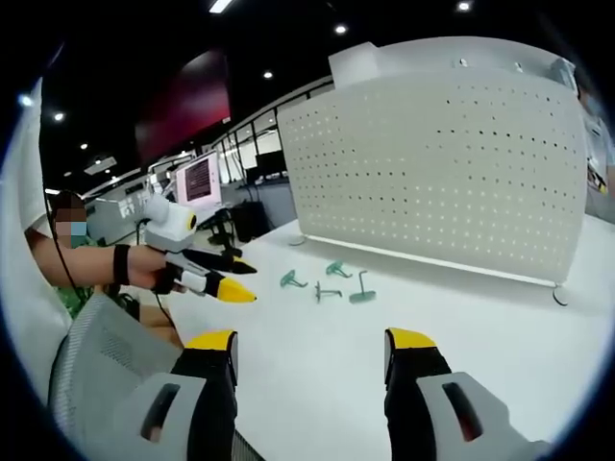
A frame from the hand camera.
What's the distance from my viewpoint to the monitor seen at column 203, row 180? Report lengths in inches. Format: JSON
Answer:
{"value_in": 29.8}
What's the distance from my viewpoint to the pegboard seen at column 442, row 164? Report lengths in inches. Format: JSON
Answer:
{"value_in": 10.9}
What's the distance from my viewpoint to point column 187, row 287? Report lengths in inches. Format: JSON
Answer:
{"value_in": 8.4}
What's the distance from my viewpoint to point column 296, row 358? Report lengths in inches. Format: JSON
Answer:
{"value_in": 9.2}
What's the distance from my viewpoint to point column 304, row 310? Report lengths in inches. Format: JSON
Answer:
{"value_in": 12.7}
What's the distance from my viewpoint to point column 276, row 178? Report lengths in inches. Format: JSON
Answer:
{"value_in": 111.4}
